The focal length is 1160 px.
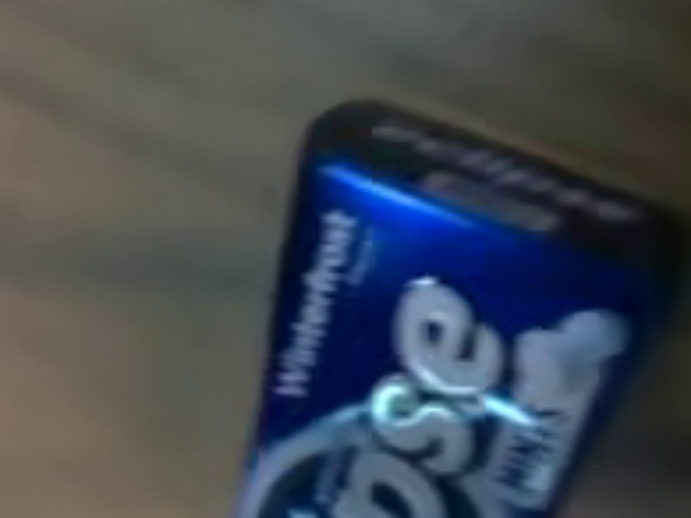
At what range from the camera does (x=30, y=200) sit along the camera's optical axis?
5.82 inches

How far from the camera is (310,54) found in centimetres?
13.3

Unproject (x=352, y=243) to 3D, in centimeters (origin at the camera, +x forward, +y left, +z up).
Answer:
(11.5, -0.1, 0.1)

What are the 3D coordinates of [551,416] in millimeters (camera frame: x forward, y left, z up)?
(114, -21, -16)

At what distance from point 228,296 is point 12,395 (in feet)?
0.116

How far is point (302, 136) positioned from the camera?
13.5cm

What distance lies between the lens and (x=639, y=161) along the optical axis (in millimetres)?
125

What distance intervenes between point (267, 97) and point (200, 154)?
0.44 inches

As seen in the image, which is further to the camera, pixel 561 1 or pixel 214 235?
pixel 214 235

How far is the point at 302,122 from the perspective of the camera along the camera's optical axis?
0.135 meters

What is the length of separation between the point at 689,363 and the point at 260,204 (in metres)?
0.054

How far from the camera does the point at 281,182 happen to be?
0.454 ft

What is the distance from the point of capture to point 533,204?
0.384 feet

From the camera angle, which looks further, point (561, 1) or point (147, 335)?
point (147, 335)

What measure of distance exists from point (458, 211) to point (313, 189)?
1.5cm

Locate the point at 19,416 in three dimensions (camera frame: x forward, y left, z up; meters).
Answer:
(0.160, 0.043, -0.021)

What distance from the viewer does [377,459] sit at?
0.401ft

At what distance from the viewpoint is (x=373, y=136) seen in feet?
0.403

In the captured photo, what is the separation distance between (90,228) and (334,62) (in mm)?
38
